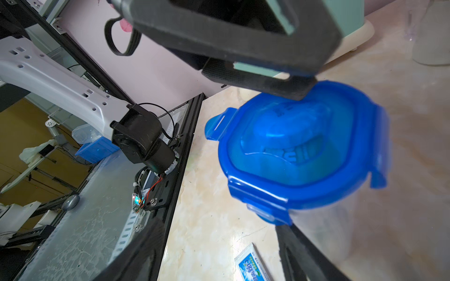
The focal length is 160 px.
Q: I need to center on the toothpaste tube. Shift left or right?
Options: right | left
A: right
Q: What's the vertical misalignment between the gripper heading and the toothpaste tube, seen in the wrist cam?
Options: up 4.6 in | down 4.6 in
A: down 4.6 in
